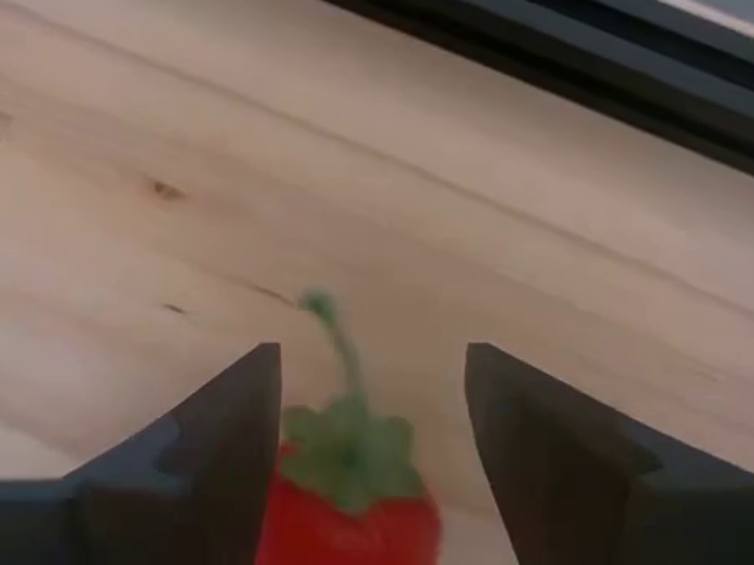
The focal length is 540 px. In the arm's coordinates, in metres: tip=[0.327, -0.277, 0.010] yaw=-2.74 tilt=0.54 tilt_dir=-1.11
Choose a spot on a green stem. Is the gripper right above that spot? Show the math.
Green stem: pixel (348, 495)
Spot straight below the gripper: (377, 359)
Offset right in the picture ≈ -0.008 m
Offset up in the picture ≈ -0.030 m
Picture right, in the arm's axes = (cos(yaw), sin(yaw)) = (cos(-2.74), sin(-2.74)) = (-0.920, -0.391)
Picture up, in the arm's axes = (-sin(yaw), cos(yaw)) = (0.391, -0.920)
Move = offset right × picture right + offset up × picture up = -0.008 × (-0.920, -0.391) + (-0.030) × (0.391, -0.920) = (-0.004, 0.031) m
New position = tip + move = (0.327, -0.277) + (-0.004, 0.031) = (0.323, -0.246) m
Distance to move = √((-0.004)² + 0.031²) = 0.031 m
Lined up (within 0.02 m)? 0.031 ≥ 0.02, so no
